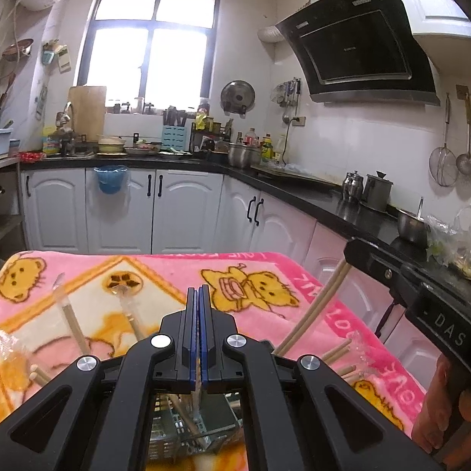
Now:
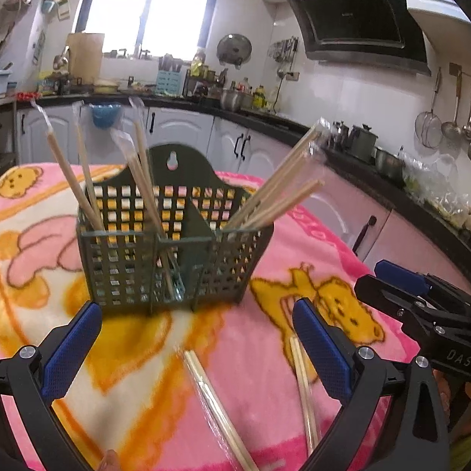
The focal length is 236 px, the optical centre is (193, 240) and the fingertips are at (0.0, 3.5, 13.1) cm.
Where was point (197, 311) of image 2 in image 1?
[220, 453]
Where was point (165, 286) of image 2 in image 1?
[188, 433]
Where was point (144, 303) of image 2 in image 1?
[168, 456]
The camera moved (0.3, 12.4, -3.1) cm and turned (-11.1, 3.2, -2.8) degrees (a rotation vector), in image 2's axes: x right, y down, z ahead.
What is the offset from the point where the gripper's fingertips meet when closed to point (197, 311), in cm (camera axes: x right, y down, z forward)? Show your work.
Match in image 1: (220, 453)
Lens distortion: too large to triangulate
Depth ≈ 25.6 cm
Right of the camera ≈ 0.4 cm
Down from the camera ≈ 7.9 cm
From the fingertips = (right, down, depth) − fingertips = (0.4, 7.9, 25.6) − (0.0, 3.5, 13.1) = (0.4, 4.4, 12.5) cm
Between the fingers? no
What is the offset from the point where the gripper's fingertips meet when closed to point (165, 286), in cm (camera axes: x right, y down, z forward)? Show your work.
Match in image 1: (188, 433)
Lens distortion: too large to triangulate
Depth ≈ 23.5 cm
Right of the camera = (x − centre x) × depth / focal length = (165 − 193) × 23.5 / 236 = -2.8 cm
Down from the camera = (y − centre y) × depth / focal length = (286 − 240) × 23.5 / 236 = 4.6 cm
From the fingertips = (right, down, depth) − fingertips = (-2.8, 4.6, 23.5) − (0.0, 3.5, 13.1) = (-2.8, 1.1, 10.4) cm
Between the fingers? no
